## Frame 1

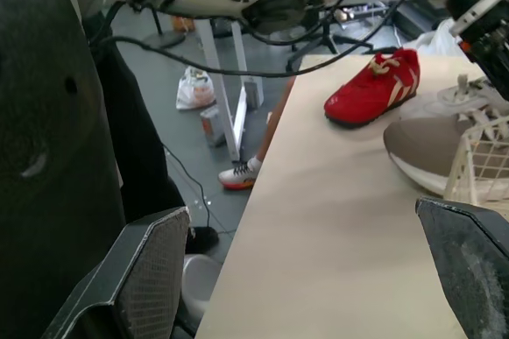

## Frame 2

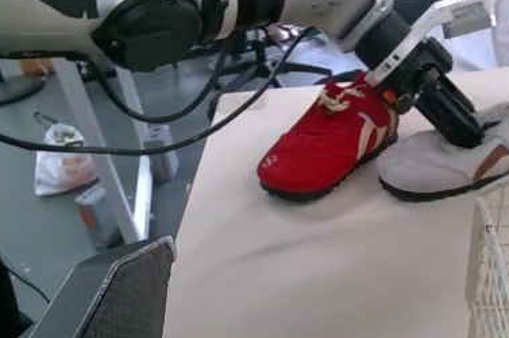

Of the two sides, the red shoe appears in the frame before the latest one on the right.
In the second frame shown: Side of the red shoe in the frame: right.
